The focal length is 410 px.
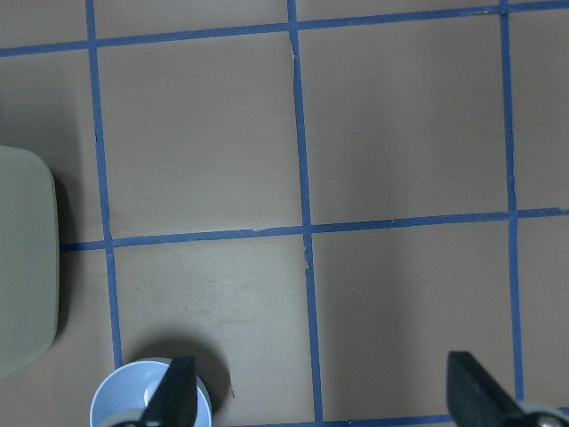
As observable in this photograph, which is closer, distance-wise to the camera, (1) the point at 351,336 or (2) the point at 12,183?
(2) the point at 12,183

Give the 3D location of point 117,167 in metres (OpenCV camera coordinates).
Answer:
(-0.206, -0.054, 0.497)

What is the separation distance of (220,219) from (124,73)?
0.209m

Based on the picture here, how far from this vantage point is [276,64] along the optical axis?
0.487 m

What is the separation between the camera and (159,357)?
50.5cm

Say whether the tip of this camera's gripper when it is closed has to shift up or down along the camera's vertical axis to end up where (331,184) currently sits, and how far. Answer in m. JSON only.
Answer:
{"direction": "up", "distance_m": 0.092}

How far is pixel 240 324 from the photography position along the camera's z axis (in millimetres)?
499

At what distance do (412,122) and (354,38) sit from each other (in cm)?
11.9

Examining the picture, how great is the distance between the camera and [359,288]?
49.3 cm

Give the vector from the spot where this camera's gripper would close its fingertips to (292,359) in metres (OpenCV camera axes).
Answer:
(-0.006, 0.120, 0.338)

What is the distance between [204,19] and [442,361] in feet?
1.632

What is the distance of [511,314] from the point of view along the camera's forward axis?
0.488 metres

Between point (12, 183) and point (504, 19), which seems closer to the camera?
point (12, 183)

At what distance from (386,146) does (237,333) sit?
0.940ft

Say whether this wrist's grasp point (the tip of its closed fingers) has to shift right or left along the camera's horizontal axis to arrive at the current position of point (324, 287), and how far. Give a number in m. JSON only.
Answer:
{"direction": "right", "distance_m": 0.031}

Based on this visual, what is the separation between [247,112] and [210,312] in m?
0.245

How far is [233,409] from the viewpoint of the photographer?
503mm

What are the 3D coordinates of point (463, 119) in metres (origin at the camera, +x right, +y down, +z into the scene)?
(0.206, -0.109, 0.482)

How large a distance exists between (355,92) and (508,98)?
0.589 feet

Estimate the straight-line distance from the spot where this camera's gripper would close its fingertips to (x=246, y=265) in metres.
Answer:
0.342

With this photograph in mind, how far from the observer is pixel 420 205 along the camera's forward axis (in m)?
0.487

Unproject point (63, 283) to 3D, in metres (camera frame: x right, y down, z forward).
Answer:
(-0.276, 0.087, 0.504)

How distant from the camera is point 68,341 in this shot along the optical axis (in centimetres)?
50.7

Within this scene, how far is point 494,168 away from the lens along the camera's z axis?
0.483 m
